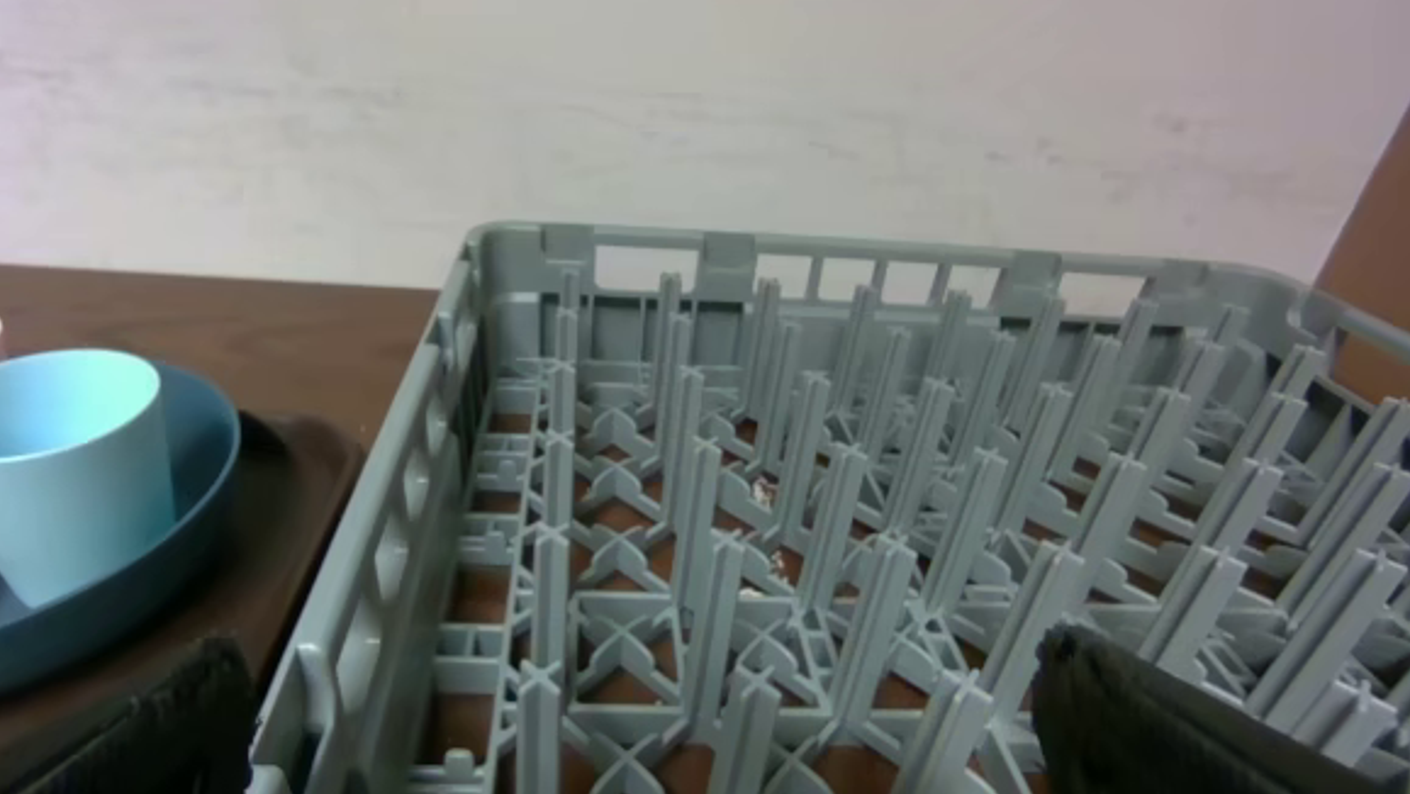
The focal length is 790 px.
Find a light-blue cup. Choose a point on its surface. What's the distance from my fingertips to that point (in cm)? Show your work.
Where the fingertips would meet: at (624, 701), depth ~ 9.5 cm
Light-blue cup: at (40, 459), depth ~ 25.7 cm
Forward = object depth - fingertip depth = 25.7 - 9.5 = 16.2 cm
Right of the fingertips ~ -19.2 cm
Down from the fingertips ~ -1.9 cm
Straight-line distance = sqrt(forward**2 + right**2 + down**2) = sqrt(16.2**2 + (-19.2)**2 + (-1.9)**2) = 25.2 cm
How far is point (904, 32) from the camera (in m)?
0.518
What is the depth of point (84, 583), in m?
0.293
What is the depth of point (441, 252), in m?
0.597
